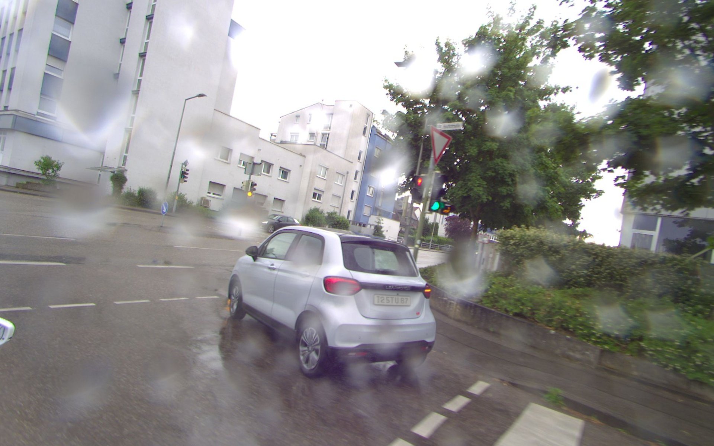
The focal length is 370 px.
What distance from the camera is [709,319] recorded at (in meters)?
6.12

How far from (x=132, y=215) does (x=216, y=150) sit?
13.3 meters

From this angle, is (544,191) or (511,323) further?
(544,191)

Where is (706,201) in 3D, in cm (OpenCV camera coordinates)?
(610, -53, 643)

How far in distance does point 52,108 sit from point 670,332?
119 feet

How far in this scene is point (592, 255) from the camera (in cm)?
776

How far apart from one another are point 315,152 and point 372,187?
534 inches

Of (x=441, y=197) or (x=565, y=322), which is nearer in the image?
(x=565, y=322)

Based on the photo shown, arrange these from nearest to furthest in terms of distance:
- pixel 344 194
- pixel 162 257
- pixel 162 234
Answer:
pixel 162 257, pixel 162 234, pixel 344 194

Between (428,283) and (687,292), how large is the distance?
5.71 metres

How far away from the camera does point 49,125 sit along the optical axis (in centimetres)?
2665

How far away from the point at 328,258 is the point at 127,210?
80.9ft

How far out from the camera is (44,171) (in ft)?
78.3

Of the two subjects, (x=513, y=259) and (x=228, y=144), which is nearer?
(x=513, y=259)

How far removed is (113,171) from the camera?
26.3 m

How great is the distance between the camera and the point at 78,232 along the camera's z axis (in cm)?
1228

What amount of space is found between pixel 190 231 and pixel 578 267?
16512 mm

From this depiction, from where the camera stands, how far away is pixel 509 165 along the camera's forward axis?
41.3 feet

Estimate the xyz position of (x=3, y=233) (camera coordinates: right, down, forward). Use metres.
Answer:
(-9.51, 0.00, 9.81)

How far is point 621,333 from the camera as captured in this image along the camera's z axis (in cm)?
595

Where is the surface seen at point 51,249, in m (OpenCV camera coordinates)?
(-7.52, 0.40, 8.99)

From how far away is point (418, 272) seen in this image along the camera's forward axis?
14.5 feet

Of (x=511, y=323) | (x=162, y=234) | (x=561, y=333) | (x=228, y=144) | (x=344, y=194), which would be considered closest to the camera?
(x=561, y=333)
